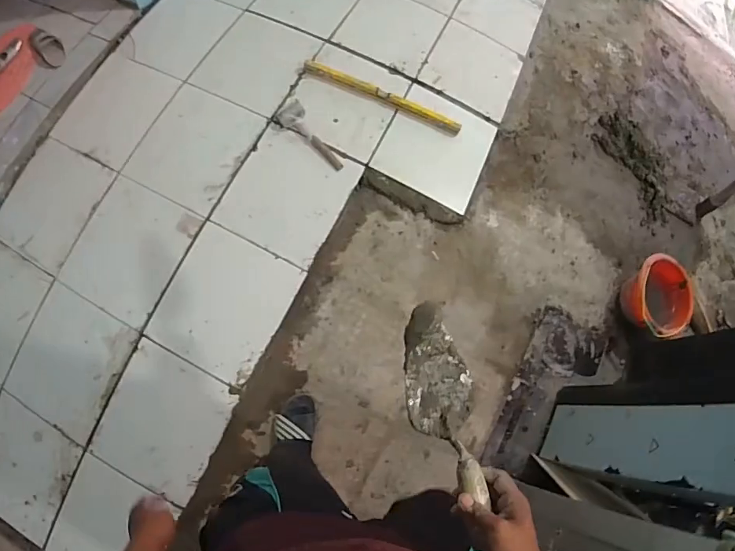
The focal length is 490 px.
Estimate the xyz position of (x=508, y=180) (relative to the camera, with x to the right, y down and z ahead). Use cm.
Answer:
(49.9, -33.6, 165.0)

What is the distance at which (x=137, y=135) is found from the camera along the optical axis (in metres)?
1.414

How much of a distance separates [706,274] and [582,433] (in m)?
1.087

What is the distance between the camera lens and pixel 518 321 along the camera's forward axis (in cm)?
154.9

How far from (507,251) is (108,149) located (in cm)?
138.1

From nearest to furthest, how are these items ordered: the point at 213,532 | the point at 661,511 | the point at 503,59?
the point at 213,532 < the point at 661,511 < the point at 503,59

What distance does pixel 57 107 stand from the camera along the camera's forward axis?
4.559ft

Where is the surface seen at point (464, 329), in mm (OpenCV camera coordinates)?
(304, 167, 1496)

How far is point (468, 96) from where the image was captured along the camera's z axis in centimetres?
168.9

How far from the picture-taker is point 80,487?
1.127 m

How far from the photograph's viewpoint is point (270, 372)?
1.354 metres

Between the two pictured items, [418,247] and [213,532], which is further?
[418,247]

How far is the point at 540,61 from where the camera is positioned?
1817mm

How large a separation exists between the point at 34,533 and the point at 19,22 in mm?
1937

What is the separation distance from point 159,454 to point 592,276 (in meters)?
1.537

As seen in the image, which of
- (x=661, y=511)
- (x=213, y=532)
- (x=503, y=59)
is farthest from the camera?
(x=503, y=59)

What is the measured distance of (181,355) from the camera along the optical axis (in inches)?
51.47

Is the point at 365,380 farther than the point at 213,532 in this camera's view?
Yes

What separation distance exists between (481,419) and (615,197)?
1021 mm

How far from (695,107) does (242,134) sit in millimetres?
2255

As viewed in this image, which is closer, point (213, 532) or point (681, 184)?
point (213, 532)

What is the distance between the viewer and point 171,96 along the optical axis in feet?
4.792

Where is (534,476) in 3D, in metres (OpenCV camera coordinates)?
(0.531, 0.625, 1.373)
